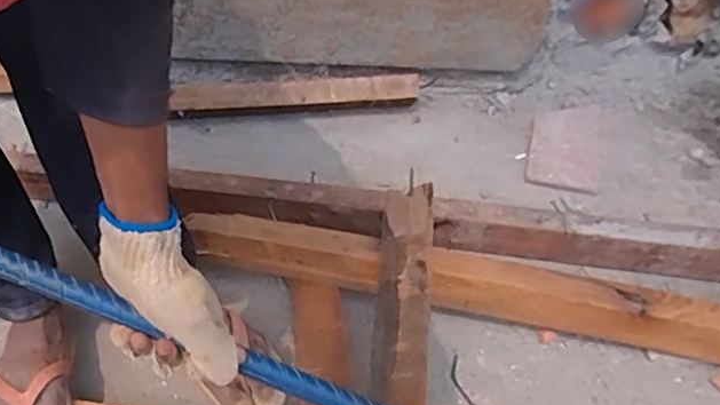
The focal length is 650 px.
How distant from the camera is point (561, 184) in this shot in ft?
3.139

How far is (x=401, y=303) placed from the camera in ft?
2.137

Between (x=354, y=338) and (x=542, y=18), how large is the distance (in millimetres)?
532

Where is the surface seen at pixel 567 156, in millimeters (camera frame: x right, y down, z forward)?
(288, -61, 994)

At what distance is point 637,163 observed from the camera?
1011 millimetres

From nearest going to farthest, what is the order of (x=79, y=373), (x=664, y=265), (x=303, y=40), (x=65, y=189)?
(x=65, y=189)
(x=79, y=373)
(x=664, y=265)
(x=303, y=40)

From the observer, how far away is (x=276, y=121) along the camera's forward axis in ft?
3.365

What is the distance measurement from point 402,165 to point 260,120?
232mm

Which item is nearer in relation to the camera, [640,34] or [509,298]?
[509,298]

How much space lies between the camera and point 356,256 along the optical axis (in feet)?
2.396

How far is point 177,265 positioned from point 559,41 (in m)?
0.791

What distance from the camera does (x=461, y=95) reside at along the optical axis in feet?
3.507

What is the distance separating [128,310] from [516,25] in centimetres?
73.0

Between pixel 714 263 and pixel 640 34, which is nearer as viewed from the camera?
pixel 714 263

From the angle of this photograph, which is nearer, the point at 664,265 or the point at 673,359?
the point at 673,359

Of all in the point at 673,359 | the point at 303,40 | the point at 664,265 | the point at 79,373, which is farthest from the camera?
the point at 303,40

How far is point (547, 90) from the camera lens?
3.516ft

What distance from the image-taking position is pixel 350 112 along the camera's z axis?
1044 mm

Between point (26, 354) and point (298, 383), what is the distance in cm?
31.9

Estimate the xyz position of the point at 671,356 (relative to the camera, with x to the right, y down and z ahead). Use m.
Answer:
(0.343, 0.177, 0.771)

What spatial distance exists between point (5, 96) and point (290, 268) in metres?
0.575

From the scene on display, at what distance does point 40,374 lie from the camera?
586 mm

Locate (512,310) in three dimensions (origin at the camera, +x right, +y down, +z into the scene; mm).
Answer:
(167, 124, 751)
